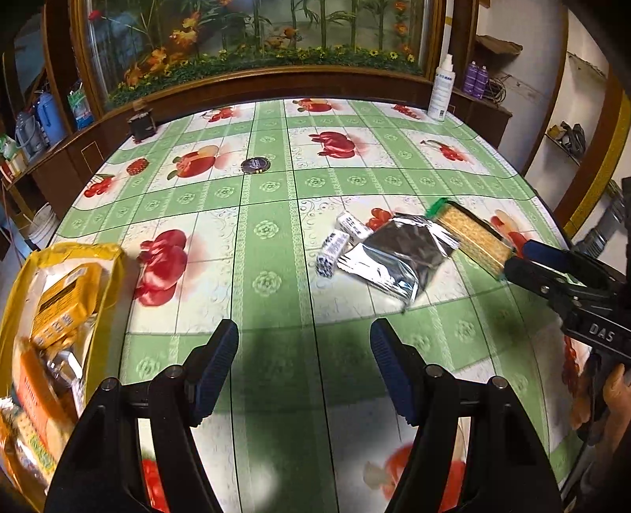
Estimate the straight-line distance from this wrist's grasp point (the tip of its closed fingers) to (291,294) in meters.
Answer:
0.055

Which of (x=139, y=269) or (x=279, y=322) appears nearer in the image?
(x=279, y=322)

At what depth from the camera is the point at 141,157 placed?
0.342 metres

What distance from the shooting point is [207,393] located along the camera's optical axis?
0.237 feet

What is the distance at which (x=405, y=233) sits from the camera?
0.626ft

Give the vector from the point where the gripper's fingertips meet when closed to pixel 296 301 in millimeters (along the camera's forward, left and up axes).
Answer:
(50, 5, 3)

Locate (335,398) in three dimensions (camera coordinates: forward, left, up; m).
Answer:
(0.137, -0.020, -0.090)

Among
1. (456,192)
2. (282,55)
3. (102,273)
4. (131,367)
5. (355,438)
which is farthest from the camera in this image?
(282,55)

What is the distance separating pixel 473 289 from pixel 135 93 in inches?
57.02

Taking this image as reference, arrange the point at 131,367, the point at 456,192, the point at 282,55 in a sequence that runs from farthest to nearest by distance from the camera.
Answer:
the point at 282,55, the point at 456,192, the point at 131,367

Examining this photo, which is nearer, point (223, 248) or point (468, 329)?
point (468, 329)

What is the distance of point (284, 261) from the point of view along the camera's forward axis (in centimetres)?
20.3

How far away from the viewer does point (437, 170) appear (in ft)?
0.969

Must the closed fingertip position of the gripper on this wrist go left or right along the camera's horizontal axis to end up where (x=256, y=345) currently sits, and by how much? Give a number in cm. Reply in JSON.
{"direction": "left", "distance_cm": 3.2}

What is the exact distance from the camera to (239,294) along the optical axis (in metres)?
0.184

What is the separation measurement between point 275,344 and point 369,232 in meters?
0.113

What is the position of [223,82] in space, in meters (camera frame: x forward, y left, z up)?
(0.855, 0.366, 0.809)

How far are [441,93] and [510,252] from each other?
0.428 meters

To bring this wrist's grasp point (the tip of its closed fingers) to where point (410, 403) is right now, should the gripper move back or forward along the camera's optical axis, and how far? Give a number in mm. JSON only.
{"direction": "back", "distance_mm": 67}

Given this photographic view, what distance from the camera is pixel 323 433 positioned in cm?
12.3

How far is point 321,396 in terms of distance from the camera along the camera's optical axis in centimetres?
13.8

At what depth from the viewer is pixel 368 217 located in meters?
0.232

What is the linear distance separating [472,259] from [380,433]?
0.184 m

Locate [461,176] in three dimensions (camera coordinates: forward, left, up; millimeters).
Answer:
(291, -234, 122)

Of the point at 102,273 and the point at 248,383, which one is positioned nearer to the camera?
the point at 248,383

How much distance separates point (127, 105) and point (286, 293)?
132.0 cm

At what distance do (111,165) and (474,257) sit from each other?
58.6 centimetres
